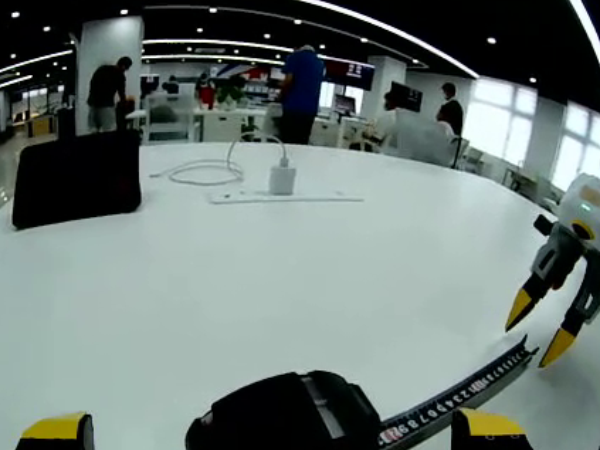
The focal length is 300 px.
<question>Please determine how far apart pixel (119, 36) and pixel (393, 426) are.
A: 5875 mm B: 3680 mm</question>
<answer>A: 5875 mm</answer>
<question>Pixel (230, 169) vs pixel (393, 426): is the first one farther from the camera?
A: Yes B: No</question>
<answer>A: Yes</answer>
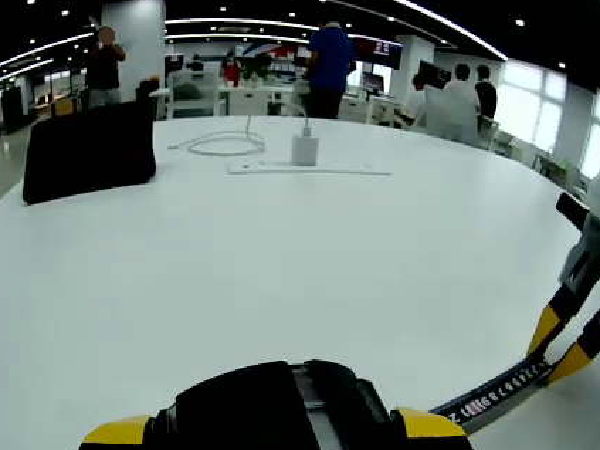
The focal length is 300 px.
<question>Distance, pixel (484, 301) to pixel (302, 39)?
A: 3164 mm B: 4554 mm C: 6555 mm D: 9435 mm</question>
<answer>C: 6555 mm</answer>
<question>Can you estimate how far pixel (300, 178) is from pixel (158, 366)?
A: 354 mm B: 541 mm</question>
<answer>A: 354 mm</answer>
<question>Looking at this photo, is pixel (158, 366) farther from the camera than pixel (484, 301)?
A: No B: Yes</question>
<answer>A: No</answer>
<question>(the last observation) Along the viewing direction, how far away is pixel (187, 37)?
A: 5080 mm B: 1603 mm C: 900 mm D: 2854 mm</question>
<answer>A: 5080 mm</answer>
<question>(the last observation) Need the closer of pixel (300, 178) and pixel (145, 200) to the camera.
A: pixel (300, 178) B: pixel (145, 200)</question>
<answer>B: pixel (145, 200)</answer>
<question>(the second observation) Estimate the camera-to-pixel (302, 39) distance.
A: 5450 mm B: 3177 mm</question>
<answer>A: 5450 mm</answer>
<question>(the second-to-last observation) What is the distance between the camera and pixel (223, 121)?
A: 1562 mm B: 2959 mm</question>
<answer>B: 2959 mm</answer>
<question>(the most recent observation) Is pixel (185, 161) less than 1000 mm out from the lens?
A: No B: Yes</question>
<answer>B: Yes</answer>
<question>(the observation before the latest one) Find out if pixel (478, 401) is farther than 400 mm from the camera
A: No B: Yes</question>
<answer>A: No</answer>
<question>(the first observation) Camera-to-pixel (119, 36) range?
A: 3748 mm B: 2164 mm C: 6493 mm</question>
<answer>A: 3748 mm</answer>
